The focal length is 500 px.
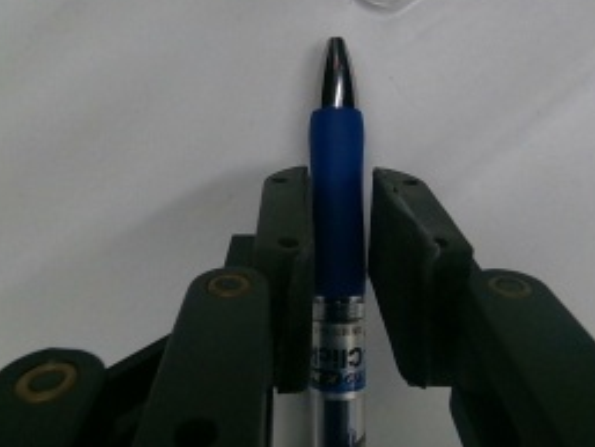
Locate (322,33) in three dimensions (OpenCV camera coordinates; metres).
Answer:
(0.006, -0.043, 0.111)

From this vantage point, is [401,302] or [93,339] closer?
[401,302]

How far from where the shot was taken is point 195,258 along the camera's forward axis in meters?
0.110

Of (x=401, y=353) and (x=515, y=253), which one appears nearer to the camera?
(x=401, y=353)

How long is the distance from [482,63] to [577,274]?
54 mm

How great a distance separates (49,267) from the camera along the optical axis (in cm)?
10.8

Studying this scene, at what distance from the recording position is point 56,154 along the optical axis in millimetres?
108

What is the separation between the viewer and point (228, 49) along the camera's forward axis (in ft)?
0.360

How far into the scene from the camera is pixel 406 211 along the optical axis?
8.2 cm

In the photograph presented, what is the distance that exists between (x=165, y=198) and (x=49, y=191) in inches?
0.96

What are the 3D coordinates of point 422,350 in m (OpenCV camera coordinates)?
(0.019, 0.020, 0.078)

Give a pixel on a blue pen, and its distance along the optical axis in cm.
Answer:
[339,158], 9.2 cm

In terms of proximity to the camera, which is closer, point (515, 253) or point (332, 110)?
point (332, 110)

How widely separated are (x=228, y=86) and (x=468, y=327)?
72 millimetres

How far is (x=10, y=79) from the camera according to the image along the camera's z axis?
10.7cm

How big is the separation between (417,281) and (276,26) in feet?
0.220

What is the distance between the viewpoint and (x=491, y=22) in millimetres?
114

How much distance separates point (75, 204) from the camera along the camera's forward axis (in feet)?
0.354
